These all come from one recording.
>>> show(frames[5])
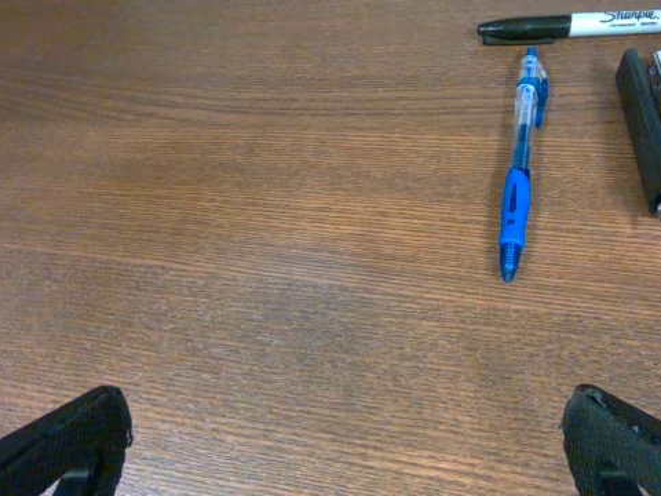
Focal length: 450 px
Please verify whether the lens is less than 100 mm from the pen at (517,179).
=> no
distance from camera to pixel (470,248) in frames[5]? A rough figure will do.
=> around 205 mm
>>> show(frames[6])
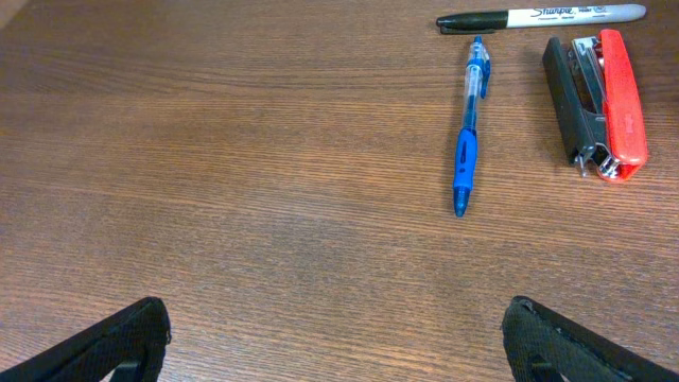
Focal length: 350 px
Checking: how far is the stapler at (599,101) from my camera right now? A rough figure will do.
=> around 194 mm
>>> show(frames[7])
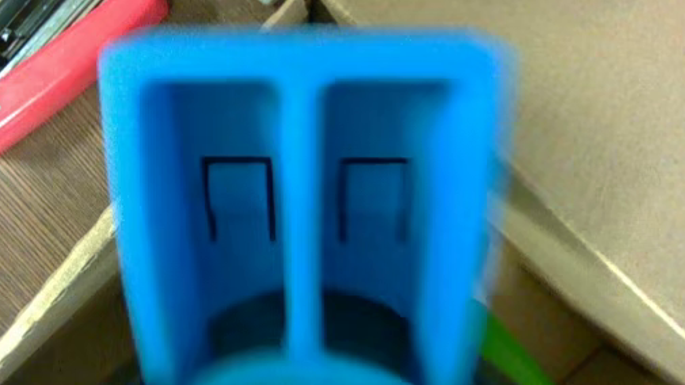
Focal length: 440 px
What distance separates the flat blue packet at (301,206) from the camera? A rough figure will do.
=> around 59 mm
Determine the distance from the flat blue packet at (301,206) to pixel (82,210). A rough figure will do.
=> around 167 mm
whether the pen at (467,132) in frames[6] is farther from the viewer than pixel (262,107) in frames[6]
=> no
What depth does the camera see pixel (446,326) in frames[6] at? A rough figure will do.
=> around 172 mm
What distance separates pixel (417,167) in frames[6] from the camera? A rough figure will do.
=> around 218 mm
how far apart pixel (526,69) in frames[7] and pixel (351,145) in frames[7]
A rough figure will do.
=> around 153 mm
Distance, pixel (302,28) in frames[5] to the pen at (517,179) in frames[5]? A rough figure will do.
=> around 196 mm
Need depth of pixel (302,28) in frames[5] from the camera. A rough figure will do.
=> around 314 mm
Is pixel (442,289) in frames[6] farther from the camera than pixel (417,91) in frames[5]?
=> no
